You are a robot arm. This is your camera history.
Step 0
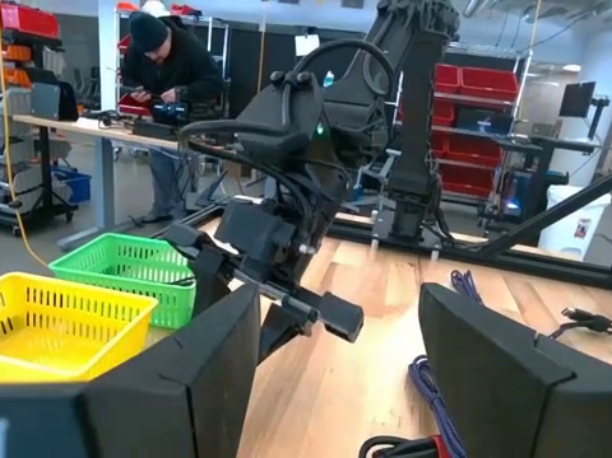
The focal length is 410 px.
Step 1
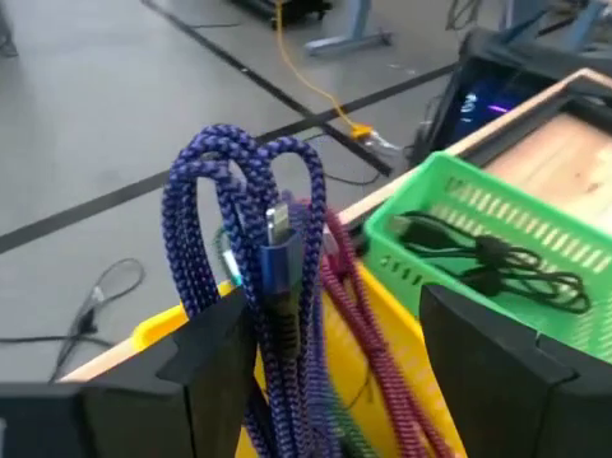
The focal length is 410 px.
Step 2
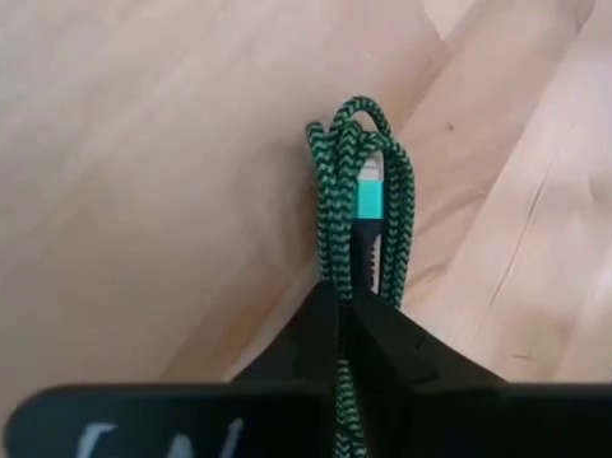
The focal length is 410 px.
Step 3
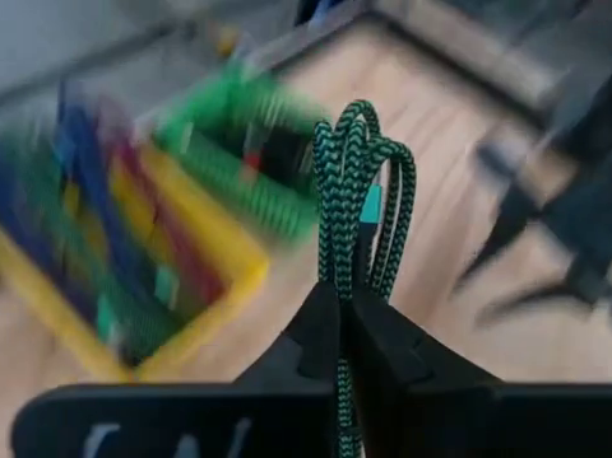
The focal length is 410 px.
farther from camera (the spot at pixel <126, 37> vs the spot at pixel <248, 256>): spot at pixel <126, 37>
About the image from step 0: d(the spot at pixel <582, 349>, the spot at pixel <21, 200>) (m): 3.03
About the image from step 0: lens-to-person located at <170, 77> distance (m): 2.19
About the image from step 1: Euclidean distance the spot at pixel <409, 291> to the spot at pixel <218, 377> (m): 0.19
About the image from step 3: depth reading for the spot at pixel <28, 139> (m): 0.25
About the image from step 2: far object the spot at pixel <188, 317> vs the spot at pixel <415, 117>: spot at pixel <415, 117>
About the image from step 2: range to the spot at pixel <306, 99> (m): 0.10
